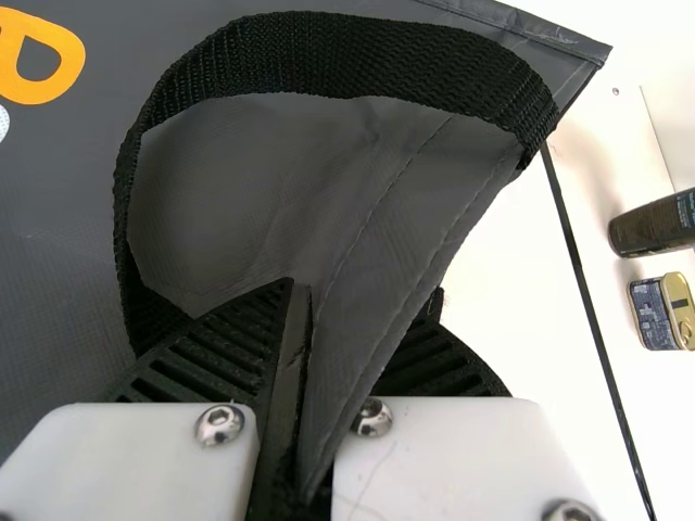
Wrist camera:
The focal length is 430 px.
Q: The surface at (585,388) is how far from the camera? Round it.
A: 0.49 metres, roughly.
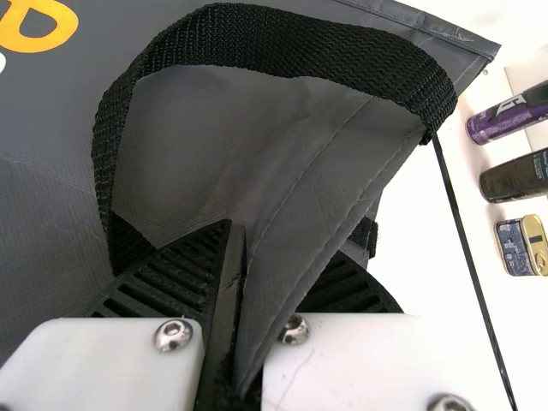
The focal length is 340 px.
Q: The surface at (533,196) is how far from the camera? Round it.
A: 0.53 metres, roughly.
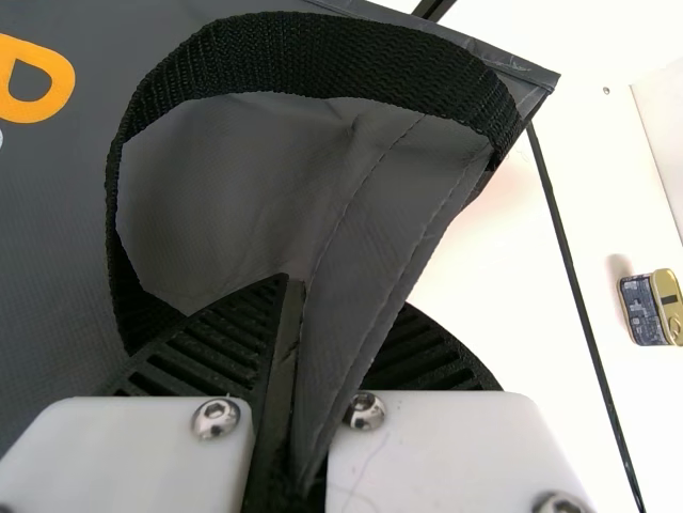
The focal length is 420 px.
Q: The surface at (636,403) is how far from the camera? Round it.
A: 0.53 metres, roughly.
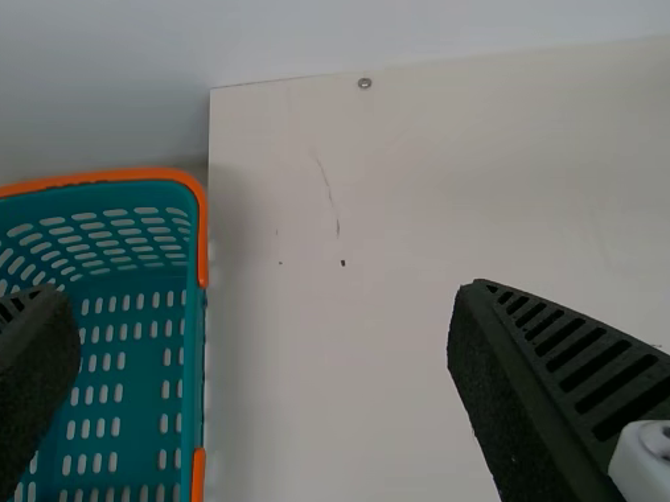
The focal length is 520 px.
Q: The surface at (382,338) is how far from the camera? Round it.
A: 0.45 metres, roughly.
